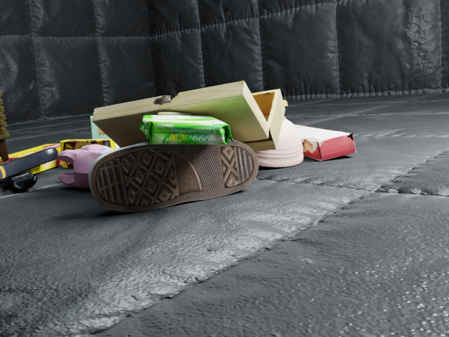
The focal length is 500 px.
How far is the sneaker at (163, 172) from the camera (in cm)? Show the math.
Opposite edges: (89, 185), (258, 160)
Physical size across the view ≈ 24.7 cm
Apparent size = √((258 - 89)² + (185 - 160)²) = 171 px
Distance = focal length × physical size / apparent size = 500 × 24.7 / 171 = 72.2 cm
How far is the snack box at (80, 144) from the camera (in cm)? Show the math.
Opposite edges: (60, 151), (119, 147)
Physical size across the view ≈ 12.7 cm
Apparent size = √((119 - 60)² + (151 - 147)²) = 59 px
Distance = focal length × physical size / apparent size = 500 × 12.7 / 59 = 107.6 cm
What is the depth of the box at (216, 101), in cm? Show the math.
Opposite edges: (93, 109), (284, 117)
Physical size across the view ≈ 31.6 cm
Apparent size = √((284 - 93)² + (117 - 109)²) = 191 px
Distance = focal length × physical size / apparent size = 500 × 31.6 / 191 = 82.7 cm
